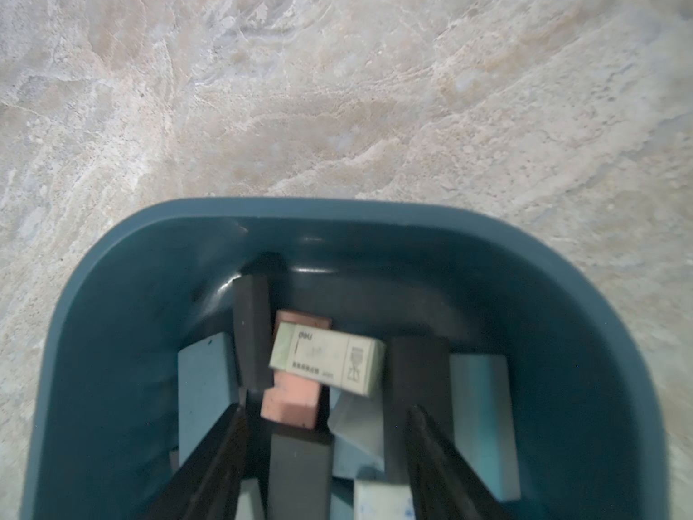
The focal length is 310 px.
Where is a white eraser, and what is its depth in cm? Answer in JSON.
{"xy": [336, 358], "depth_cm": 11.0}
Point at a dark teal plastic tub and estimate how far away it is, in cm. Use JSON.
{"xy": [403, 269], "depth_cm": 13.0}
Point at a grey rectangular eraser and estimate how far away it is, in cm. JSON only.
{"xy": [252, 311], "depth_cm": 12.9}
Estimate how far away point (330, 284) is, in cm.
14.1
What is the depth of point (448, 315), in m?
0.129
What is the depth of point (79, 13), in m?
0.196
